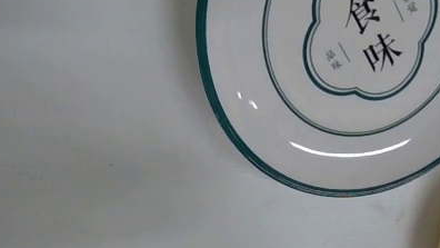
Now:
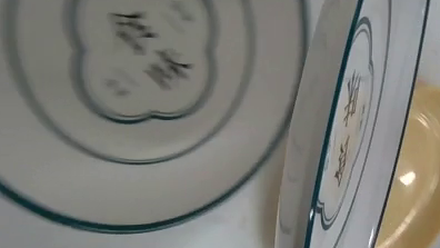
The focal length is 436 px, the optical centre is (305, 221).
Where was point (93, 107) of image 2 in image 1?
[309, 72]
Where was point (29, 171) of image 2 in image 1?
[244, 114]
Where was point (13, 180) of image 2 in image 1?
[231, 118]
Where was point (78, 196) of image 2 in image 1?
[272, 146]
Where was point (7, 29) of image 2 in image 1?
out of view
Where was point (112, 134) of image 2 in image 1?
[316, 99]
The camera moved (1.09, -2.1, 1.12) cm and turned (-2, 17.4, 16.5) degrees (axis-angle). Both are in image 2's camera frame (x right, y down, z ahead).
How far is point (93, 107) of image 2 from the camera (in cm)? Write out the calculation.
Same point in image 1: (309, 72)
Lens distortion: small
Without the rotation = (309, 72) rotated by (2, -17.4, -16.5) degrees = (124, 71)
Disparity in y = 71 − 107 = -36 px
Pixels from centre = 71 − 221 = -150 px
Depth = (focal length × move down − pixels from centre × move ahead) / disparity = (436 × (-2.1) − (-150) × 1.12) / (-36) = (-915.6 − (-168)) / (-36) = -747.6 / (-36) = 20.8 cm
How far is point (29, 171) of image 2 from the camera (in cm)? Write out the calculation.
Same point in image 1: (244, 114)
Lens distortion: small
Without the rotation = (244, 114) rotated by (2, -17.4, -16.5) degrees = (64, 130)
Disparity in y = 130 − 171 = -41 px
Pixels from centre = 130 − 221 = -91 px
Depth = (focal length × move down − pixels from centre × move ahead) / disparity = (436 × (-2.1) − (-91) × 1.12) / (-41) = (-915.6 − (-101.92)) / (-41) = -813.68 / (-41) = 19.8 cm
